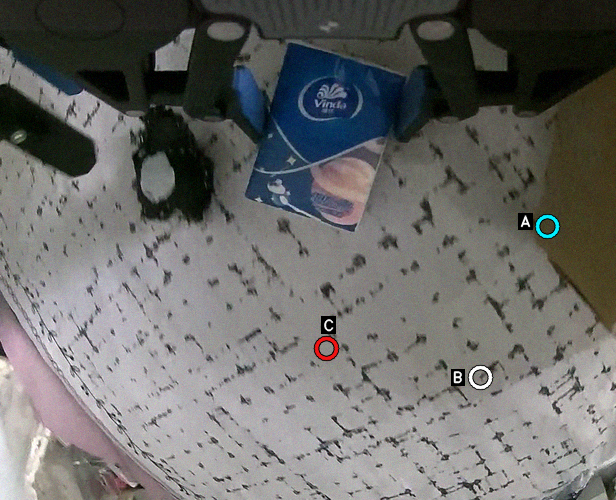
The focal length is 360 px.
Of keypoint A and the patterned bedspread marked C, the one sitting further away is the patterned bedspread marked C.
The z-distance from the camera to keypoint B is 186 millimeters.
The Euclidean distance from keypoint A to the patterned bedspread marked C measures 139 millimeters.
